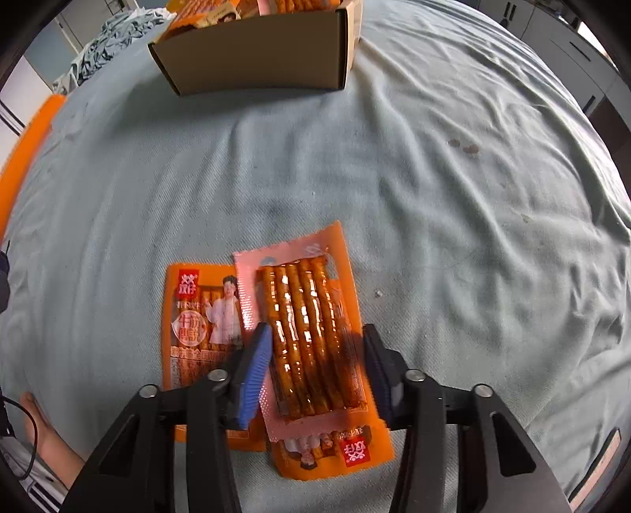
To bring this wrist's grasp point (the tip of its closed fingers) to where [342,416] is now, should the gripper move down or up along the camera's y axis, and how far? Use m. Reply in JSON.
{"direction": "down", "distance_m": 0.036}

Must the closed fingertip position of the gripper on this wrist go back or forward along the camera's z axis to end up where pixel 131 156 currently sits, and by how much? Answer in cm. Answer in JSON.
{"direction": "forward", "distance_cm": 2.8}

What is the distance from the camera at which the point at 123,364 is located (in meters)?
0.113

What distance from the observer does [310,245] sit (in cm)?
12.9

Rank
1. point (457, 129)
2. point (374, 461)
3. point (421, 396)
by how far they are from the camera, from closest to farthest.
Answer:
point (421, 396) → point (374, 461) → point (457, 129)

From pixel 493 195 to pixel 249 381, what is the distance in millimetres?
177

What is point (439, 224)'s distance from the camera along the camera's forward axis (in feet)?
0.417

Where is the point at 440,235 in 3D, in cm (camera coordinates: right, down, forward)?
(7.1, -1.9, 12.6)

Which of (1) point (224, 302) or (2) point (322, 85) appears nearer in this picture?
(1) point (224, 302)

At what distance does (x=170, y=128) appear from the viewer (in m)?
0.161

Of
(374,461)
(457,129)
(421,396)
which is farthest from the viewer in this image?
(457,129)

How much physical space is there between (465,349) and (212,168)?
191 millimetres

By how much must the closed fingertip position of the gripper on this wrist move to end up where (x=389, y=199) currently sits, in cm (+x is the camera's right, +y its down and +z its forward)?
(4.1, -7.7, 0.3)

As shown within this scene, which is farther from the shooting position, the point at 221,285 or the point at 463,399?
the point at 221,285

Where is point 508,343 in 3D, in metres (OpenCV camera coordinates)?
(0.115, 0.045, 0.107)

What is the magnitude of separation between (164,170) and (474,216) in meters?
0.218

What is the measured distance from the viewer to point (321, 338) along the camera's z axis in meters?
0.115

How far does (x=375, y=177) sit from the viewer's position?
135 millimetres

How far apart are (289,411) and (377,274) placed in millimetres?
83

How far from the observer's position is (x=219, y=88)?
0.538ft

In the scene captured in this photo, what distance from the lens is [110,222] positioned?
14.0 centimetres

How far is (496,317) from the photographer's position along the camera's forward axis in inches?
4.41

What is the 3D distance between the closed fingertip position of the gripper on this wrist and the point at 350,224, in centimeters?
6.3

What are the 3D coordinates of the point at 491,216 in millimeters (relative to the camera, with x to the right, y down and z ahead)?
(114, -34, 125)

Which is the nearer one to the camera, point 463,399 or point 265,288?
point 463,399

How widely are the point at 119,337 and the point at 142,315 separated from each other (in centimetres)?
2.8

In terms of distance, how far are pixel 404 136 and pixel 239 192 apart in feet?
0.380
